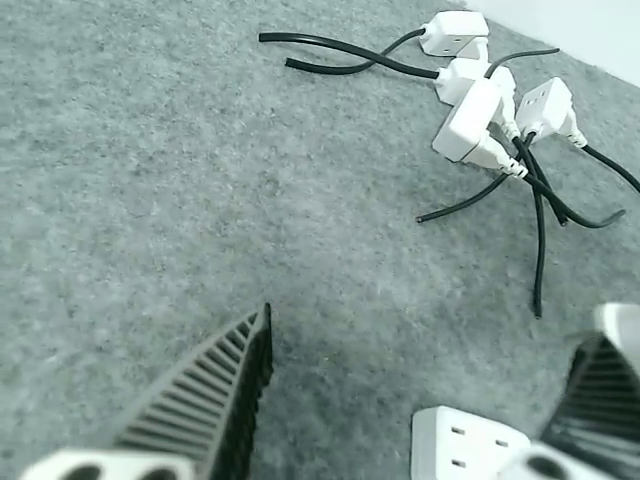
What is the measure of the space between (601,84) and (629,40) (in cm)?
4.9

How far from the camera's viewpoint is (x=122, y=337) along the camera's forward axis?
0.165 metres

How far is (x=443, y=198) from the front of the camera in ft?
0.902

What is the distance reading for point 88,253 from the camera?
17.5cm

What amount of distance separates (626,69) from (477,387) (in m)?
0.438

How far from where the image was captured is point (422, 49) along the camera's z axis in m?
0.353

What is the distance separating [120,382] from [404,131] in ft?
0.720

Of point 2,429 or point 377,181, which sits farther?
point 377,181

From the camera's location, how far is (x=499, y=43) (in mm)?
411

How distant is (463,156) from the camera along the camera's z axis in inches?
11.33

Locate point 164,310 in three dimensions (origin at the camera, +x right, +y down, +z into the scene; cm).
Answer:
(-6.0, 2.7, 17.5)

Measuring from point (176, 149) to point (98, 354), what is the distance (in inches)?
3.96

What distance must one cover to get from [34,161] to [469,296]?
0.705ft

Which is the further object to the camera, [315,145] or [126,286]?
[315,145]

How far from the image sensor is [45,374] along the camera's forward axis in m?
0.150

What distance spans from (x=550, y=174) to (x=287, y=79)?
207 mm

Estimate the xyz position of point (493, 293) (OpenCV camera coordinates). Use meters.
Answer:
(0.098, 0.029, 0.251)

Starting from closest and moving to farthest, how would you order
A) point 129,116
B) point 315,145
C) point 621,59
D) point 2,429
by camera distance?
point 2,429
point 129,116
point 315,145
point 621,59

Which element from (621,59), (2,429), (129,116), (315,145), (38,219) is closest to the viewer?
(2,429)

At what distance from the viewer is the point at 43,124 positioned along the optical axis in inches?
7.62

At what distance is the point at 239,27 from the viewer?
278 mm

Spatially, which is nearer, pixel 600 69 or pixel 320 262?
pixel 320 262

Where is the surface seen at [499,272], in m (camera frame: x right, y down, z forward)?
(0.105, 0.018, 0.261)
